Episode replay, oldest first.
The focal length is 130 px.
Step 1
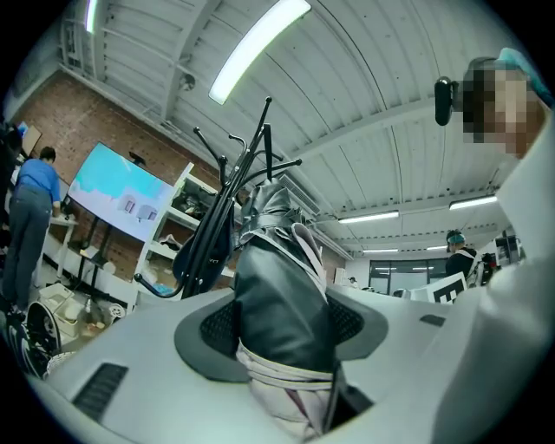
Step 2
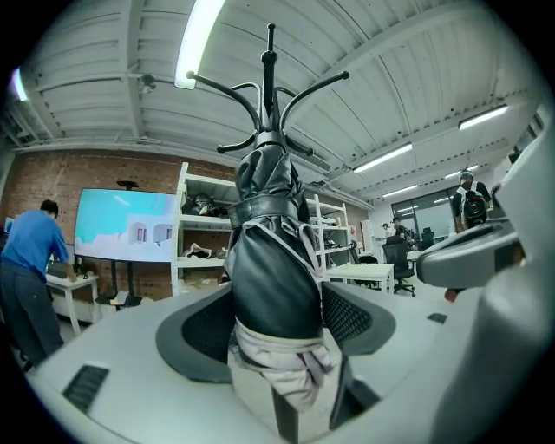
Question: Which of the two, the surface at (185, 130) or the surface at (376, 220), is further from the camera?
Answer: the surface at (376, 220)

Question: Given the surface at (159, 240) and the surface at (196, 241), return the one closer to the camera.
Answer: the surface at (159, 240)

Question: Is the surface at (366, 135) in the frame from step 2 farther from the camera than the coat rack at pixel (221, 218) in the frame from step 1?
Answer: yes

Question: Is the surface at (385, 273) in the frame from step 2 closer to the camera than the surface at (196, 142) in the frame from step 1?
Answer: yes

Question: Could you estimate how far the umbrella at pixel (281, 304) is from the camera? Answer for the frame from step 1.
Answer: 8 centimeters

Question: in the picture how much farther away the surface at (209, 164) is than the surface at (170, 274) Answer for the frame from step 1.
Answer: 88 centimeters

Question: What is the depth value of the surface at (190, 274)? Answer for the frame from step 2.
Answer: 133 centimeters

